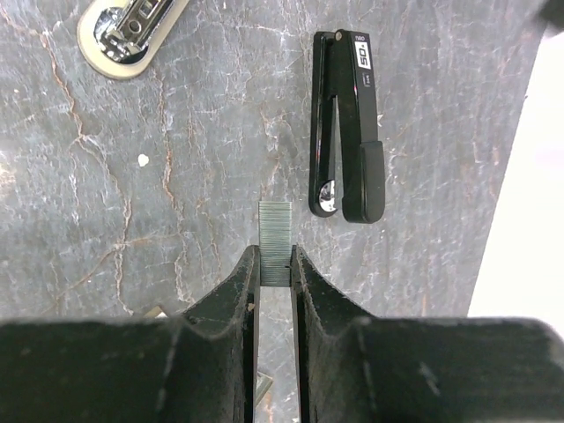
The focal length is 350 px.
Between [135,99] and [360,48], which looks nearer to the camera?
[135,99]

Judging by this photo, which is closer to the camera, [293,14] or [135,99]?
[135,99]

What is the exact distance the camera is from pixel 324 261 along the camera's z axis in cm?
34.0

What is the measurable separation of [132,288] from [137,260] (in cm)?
2.0

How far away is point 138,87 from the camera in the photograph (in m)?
0.203

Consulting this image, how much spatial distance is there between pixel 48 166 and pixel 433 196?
0.399m

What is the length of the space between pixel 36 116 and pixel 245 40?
13.6 cm

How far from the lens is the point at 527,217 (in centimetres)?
54.7

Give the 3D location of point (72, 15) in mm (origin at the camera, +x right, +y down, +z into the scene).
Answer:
(-108, -102, 176)

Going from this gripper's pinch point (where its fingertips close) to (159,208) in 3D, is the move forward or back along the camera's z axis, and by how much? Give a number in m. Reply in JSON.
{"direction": "forward", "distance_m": 0.080}

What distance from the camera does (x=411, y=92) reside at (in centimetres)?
35.3

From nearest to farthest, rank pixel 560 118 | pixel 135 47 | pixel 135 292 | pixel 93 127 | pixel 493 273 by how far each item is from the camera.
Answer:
pixel 135 47
pixel 93 127
pixel 135 292
pixel 560 118
pixel 493 273

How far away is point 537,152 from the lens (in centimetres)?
53.3

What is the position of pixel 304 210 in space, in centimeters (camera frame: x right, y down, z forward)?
(2.1, -0.2, 30.6)

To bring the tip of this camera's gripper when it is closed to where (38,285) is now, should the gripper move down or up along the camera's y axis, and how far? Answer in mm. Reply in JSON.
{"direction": "down", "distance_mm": 25}

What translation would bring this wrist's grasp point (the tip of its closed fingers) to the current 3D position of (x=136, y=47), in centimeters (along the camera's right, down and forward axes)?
(-7.0, -10.1, 2.1)

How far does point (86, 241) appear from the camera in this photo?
208 millimetres

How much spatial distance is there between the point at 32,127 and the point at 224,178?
11.7 cm

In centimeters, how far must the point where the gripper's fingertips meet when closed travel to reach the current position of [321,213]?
16.5

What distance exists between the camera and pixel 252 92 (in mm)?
248

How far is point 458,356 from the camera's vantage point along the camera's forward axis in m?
0.032

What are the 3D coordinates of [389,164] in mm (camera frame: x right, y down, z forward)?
(114, -50, 361)

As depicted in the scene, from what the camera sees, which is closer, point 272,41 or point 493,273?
point 272,41

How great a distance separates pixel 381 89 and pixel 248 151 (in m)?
0.154

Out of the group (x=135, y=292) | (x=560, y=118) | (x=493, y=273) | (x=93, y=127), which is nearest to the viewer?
(x=93, y=127)

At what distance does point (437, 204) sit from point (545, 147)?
0.240m

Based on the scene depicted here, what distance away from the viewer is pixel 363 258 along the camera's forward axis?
37.6 cm
